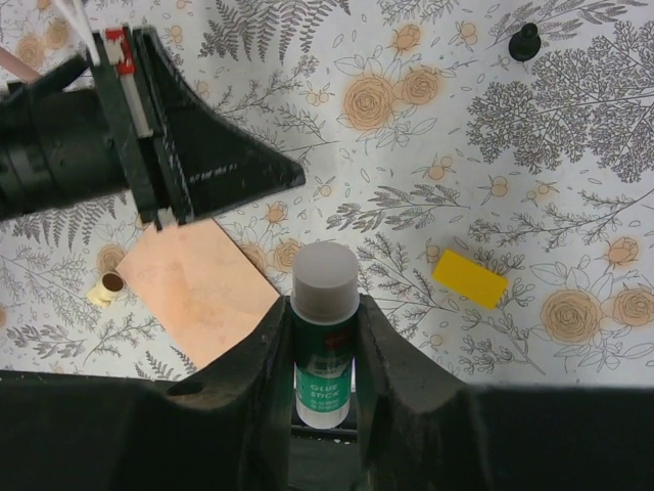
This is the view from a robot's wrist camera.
Input: Tell me how far it is between the point at 320,197 and the point at 223,53. In cm, please. Leave out the unit.
Output: 15.7
Input: How far into the scene is the point at 223,53, counting from the camera in cm? Leave out the unit.
Output: 38.9
Input: distance camera the point at 283,140
In cm, please. Leave out the unit.
Output: 37.6
Input: At what distance from the camera does the point at 293,56 appear in cm? Leave out the unit.
Output: 37.0
Input: checking depth order, the point at 320,197 or the point at 573,148 nearer the camera?
Output: point at 573,148
Input: Distance of the point at 264,69 from the lens in cm? Leave out the unit.
Output: 37.8
Input: Now find how far the point at 283,140 is from the point at 573,148. In cm, please. Leave out the unit.
Output: 22.2
Input: Depth estimate for the point at 492,78, please. In cm, please. Leave out the unit.
Output: 32.4
